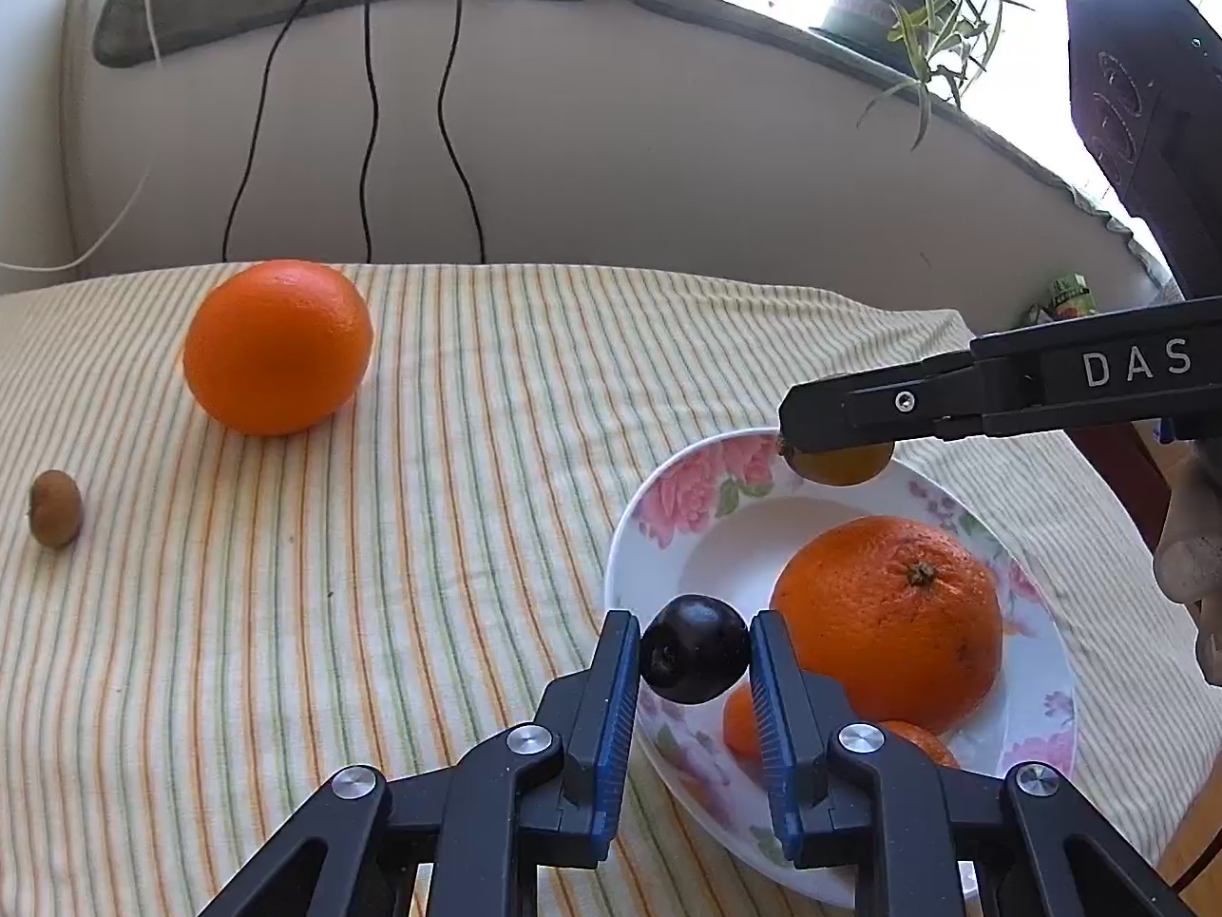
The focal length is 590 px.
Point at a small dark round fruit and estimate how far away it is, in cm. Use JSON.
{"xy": [693, 650], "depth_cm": 10.4}
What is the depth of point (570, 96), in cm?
37.5
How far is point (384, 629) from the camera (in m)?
0.152
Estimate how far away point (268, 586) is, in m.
0.143
